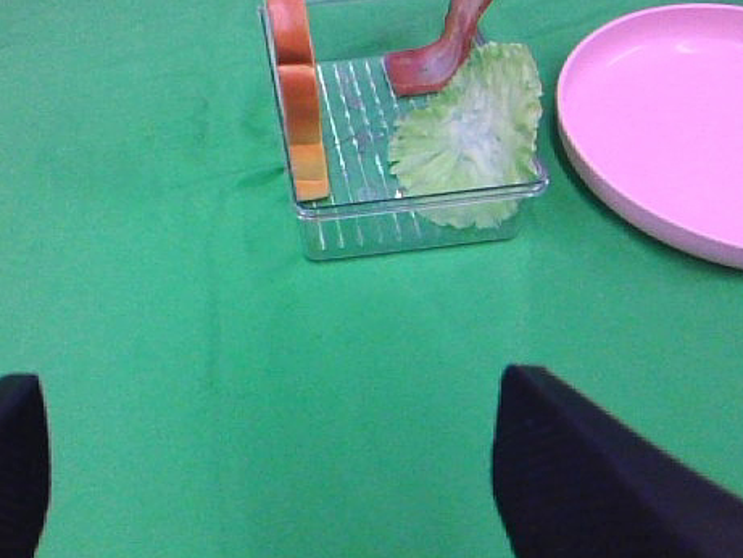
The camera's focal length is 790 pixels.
Prompt: how far do I still have to push forward to be even with the lettuce leaf at pixel (469, 139)
A) 23.3 in
B) 14.0 in
C) 5.1 in
D) 8.4 in
Response: B

Prompt: How much do the fingers need to go left or right to get in line with the lettuce leaf at pixel (469, 139)?
A) right by 4.9 in
B) left by 4.9 in
Response: A

